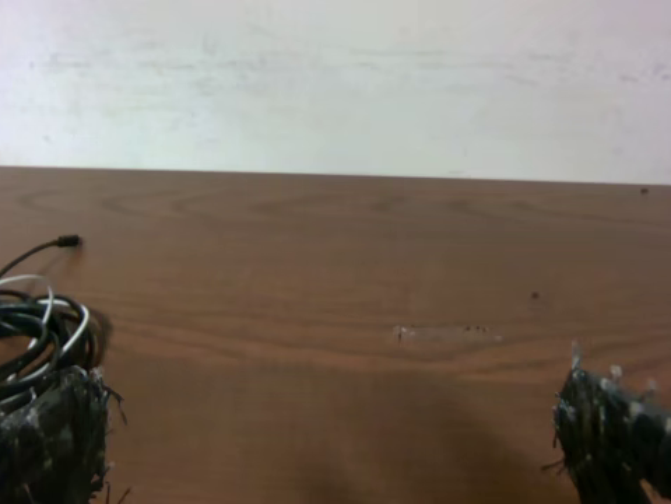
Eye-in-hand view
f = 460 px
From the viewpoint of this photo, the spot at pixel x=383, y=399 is 29.9 centimetres away.
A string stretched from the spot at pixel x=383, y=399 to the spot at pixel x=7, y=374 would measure 24.0 centimetres.
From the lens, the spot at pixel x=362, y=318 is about 36.6 centimetres away.
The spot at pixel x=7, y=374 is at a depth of 27.7 centimetres.
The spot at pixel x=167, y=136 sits 58.9 centimetres from the camera.
